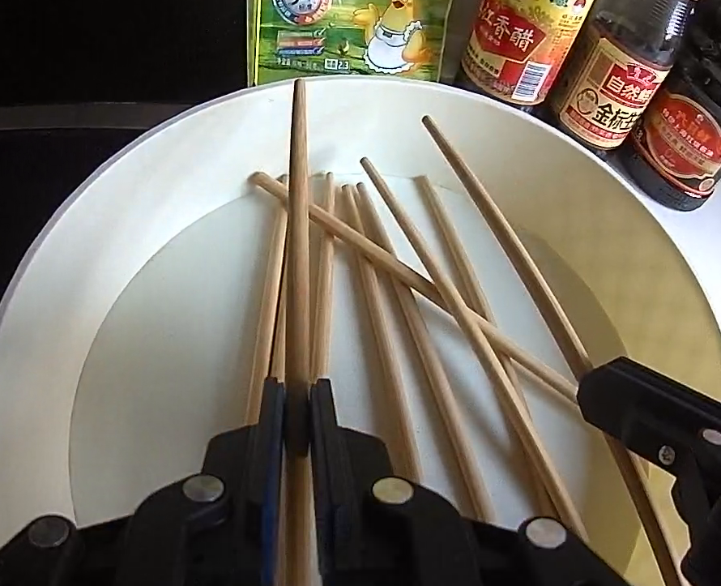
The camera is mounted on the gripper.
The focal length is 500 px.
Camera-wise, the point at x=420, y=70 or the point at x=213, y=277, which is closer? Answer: point at x=213, y=277
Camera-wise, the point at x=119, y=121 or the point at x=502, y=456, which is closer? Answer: point at x=502, y=456
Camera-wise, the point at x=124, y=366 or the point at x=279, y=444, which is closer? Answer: point at x=279, y=444
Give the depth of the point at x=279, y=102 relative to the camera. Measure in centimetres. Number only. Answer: 20.2
